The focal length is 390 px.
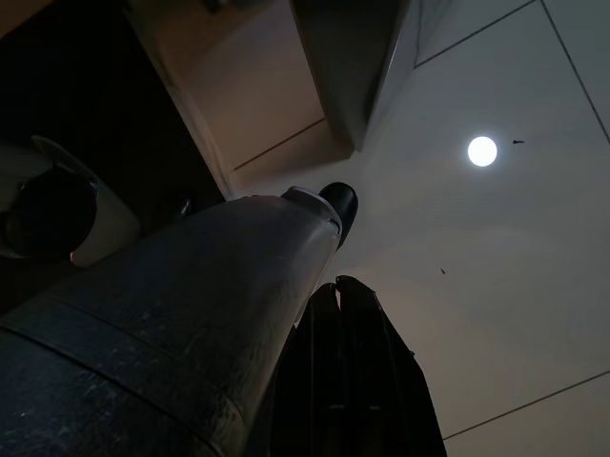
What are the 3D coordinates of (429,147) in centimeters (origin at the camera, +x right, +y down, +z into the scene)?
(19.3, -12.0, 59.9)

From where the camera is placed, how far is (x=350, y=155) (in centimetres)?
61.3

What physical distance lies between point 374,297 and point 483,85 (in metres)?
0.602

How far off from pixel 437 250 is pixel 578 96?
307 millimetres

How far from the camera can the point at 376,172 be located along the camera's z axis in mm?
609

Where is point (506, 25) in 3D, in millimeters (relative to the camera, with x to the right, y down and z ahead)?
(304, -300, 580)

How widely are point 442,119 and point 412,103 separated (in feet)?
0.174

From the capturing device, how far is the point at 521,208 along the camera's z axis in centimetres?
59.0

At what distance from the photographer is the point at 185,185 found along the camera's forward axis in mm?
651

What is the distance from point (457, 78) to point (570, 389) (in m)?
0.513

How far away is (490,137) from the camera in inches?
23.21

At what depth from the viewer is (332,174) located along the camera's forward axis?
24.32 inches

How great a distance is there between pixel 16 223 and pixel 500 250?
0.611 meters

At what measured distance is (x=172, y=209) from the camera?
63.3cm

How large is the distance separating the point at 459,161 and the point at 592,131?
0.637 ft

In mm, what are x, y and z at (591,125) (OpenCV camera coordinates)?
(426, -147, 573)

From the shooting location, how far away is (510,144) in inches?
23.11

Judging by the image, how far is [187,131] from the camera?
2.122 ft
